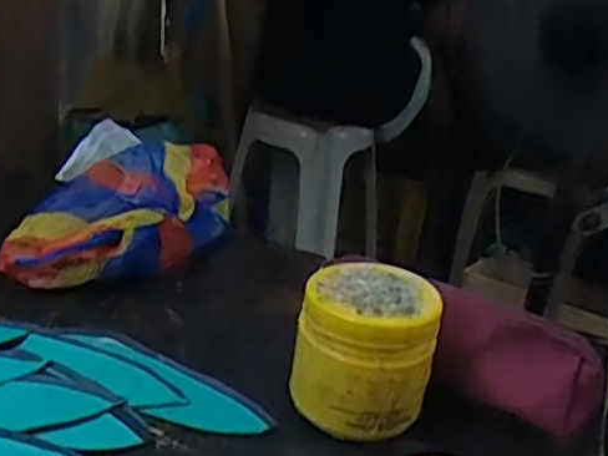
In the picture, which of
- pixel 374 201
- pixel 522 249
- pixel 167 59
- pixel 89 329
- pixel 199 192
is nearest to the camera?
pixel 89 329

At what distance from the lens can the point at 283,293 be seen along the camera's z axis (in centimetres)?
74.1

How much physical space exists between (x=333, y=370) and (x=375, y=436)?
0.057 metres

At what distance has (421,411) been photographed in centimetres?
59.6

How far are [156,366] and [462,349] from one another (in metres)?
0.228

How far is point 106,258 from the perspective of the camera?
0.713 metres

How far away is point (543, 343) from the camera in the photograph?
592 mm

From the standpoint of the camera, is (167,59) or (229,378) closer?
(229,378)

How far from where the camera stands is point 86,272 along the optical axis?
70.9 cm

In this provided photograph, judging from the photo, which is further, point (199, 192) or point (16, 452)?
point (199, 192)

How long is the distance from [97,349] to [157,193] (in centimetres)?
19.1

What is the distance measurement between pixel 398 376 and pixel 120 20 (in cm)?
248.0

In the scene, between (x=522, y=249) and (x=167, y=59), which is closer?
(x=522, y=249)

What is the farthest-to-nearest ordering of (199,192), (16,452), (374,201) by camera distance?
(374,201), (199,192), (16,452)

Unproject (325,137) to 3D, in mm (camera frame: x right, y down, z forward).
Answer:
(52, -217, 1991)

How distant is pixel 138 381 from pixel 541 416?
0.294m

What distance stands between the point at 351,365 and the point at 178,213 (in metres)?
0.291

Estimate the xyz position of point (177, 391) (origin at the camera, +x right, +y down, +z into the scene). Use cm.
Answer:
(-9.2, 11.9, 60.1)

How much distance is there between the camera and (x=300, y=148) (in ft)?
6.762

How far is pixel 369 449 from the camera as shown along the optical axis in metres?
0.555

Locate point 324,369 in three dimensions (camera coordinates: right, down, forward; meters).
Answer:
(0.014, 0.096, 0.560)

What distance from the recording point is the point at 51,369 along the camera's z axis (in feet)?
1.974

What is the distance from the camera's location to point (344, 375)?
1.812 ft
